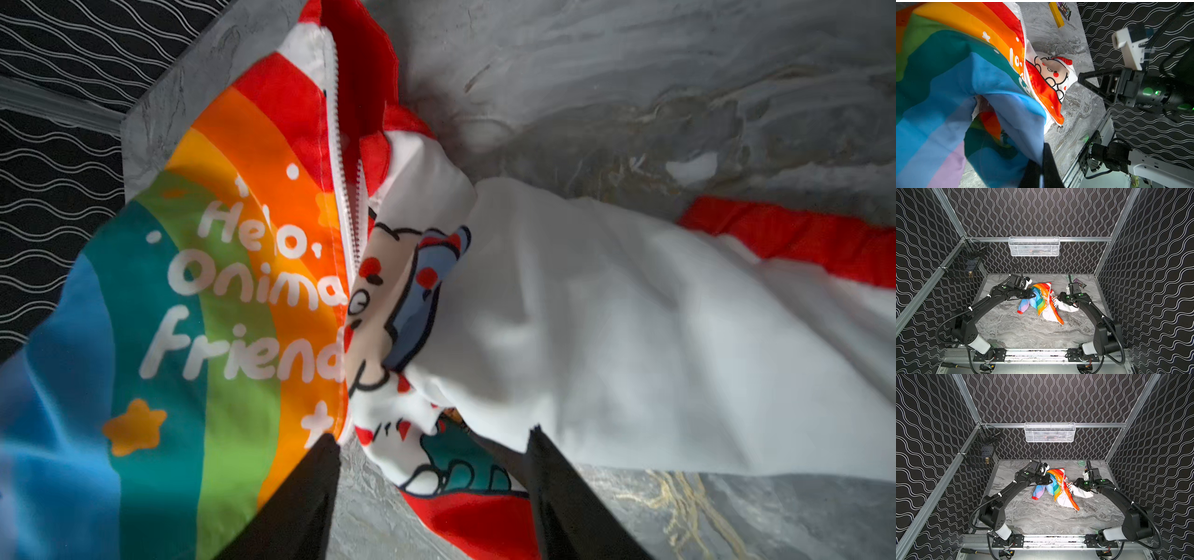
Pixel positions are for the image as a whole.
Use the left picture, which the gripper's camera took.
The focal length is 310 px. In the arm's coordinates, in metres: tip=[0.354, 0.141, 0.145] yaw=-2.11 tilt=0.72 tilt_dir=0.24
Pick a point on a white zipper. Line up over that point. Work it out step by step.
White zipper: at (346, 214)
Spot straight below the gripper: (534, 355)
Error right in the image: about -0.088 m
Error up in the image: about 0.084 m
Image right, in the arm's axes = (cos(yaw), sin(yaw)) = (cos(-2.11), sin(-2.11)) = (-0.513, -0.858)
Image up, in the arm's axes = (-sin(yaw), cos(yaw)) = (0.858, -0.513)
Move = error right * image right + error up * image up = -0.088 * (-0.513, -0.858) + 0.084 * (0.858, -0.513) = (0.117, 0.032) m
Goal = tip + move = (0.354, 0.141) + (0.117, 0.032) = (0.471, 0.173) m
Length of the move = sqrt(0.117^2 + 0.032^2) = 0.121 m
Lined up before moving (within 0.02 m)? 0.121 >= 0.02, so no
